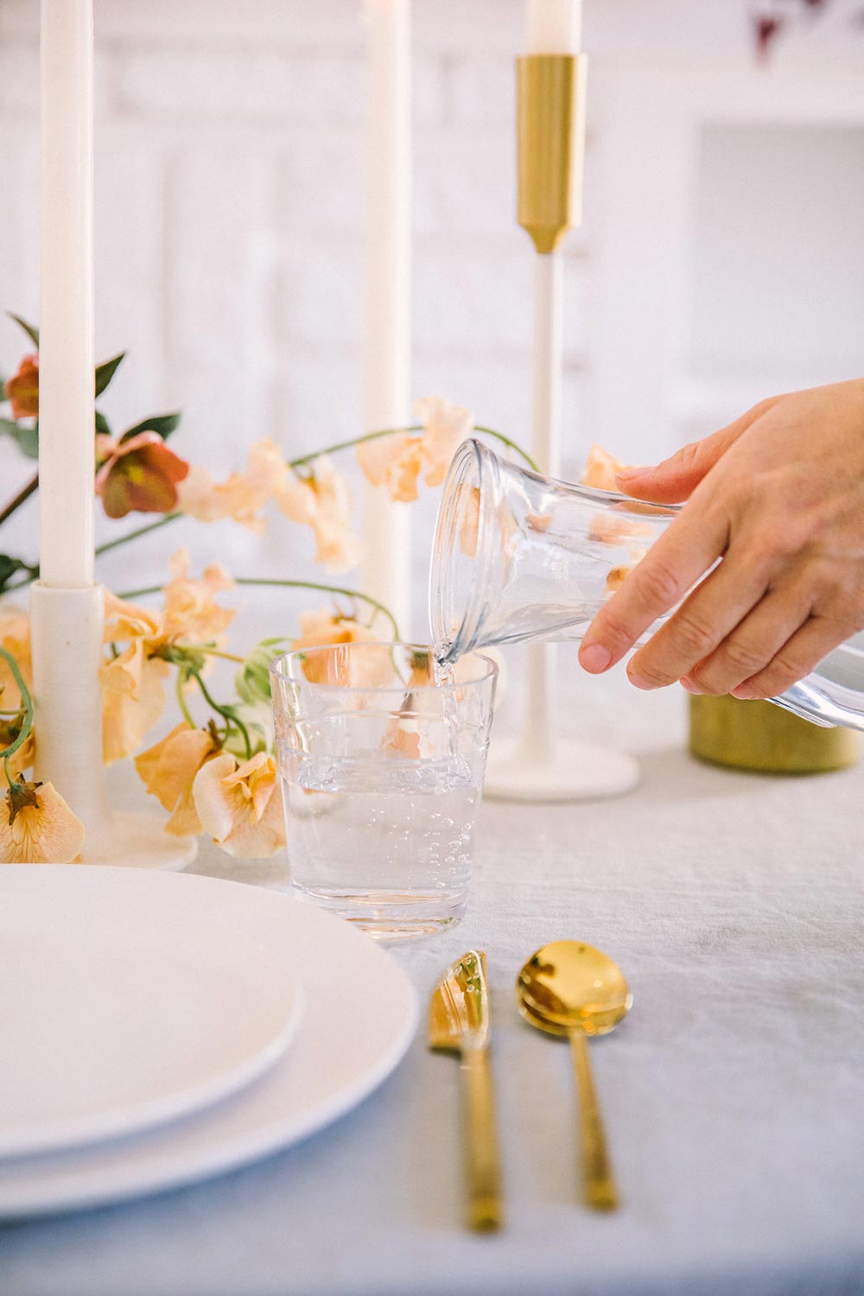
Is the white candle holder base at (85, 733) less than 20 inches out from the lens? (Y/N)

N

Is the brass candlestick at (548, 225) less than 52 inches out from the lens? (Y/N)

Y

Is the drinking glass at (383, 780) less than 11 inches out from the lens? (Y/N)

N

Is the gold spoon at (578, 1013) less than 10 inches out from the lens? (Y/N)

N

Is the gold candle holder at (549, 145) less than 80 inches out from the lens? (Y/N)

Y

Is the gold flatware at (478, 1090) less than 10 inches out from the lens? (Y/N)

N

